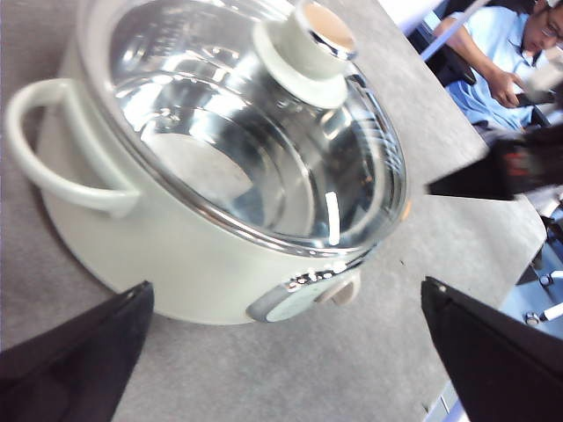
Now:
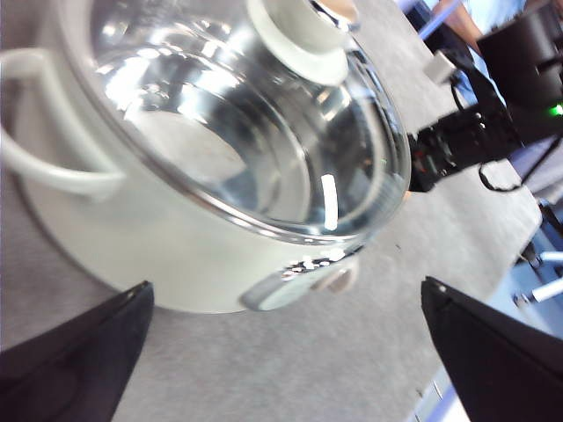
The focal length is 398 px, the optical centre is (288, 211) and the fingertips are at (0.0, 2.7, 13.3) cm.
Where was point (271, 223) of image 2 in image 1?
[277, 237]
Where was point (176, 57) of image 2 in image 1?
[187, 82]
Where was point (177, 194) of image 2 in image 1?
[187, 210]
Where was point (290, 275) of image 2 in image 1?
[295, 287]
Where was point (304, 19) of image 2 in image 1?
[305, 48]
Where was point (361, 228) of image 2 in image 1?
[363, 241]
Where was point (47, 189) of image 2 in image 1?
[68, 204]
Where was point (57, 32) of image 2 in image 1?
[79, 61]
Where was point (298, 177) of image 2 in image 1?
[303, 193]
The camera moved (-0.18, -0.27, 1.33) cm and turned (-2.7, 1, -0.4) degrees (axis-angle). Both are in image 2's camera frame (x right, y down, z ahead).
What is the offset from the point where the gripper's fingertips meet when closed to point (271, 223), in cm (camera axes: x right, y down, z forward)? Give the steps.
In image 1: (277, 237)
Lens distortion: small
Without the rotation = (277, 237) rotated by (2.7, -1, 0.4) degrees = (270, 218)
Shift in y = 218 - 223 = -5 px, too small to triangulate
Depth by eye ~ 19.5 cm
Right of the camera = (x - centre x) * depth / focal length = (271 - 288) * 19.5 / 398 = -0.8 cm
Down from the camera = (y - centre y) * depth / focal length = (223 - 211) * 19.5 / 398 = 0.6 cm
From the fingertips = (right, down, depth) - fingertips = (-0.8, 0.6, 19.5) - (0.0, 2.7, 13.3) = (-0.8, -2.1, 6.2) cm
Would closing now pinch that exact spot? no
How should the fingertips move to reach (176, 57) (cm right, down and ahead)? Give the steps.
In image 1: (187, 82)
Lens distortion: small
Without the rotation = (187, 82) rotated by (2.7, -1, 0.4) degrees = (179, 60)
Shift in x = 179 - 176 = 3 px, too small to triangulate
Depth by eye ~ 32.7 cm
Right of the camera = (x - centre x) * depth / focal length = (176 - 288) * 32.7 / 398 = -9.2 cm
Down from the camera = (y - centre y) * depth / focal length = (57 - 211) * 32.7 / 398 = -12.7 cm
From the fingertips = (right, down, depth) - fingertips = (-9.2, -12.7, 32.7) - (0.0, 2.7, 13.3) = (-9.2, -15.4, 19.4) cm
Would closing now pinch that exact spot? no
